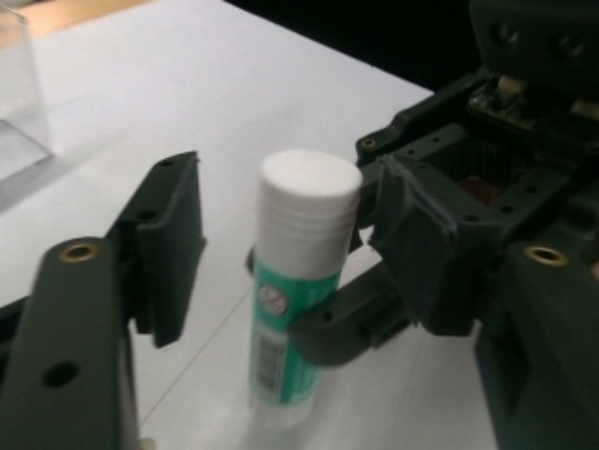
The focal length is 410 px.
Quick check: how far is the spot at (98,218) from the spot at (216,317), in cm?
Best guess: 9.3 cm.
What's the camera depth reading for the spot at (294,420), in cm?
Approximately 16.5 cm.
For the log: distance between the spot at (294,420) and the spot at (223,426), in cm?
About 3.1 cm, straight-line.
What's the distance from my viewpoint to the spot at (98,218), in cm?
22.6 cm.
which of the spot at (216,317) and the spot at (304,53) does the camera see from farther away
Farther: the spot at (304,53)
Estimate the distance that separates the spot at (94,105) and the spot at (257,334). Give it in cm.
Just about 24.8 cm.
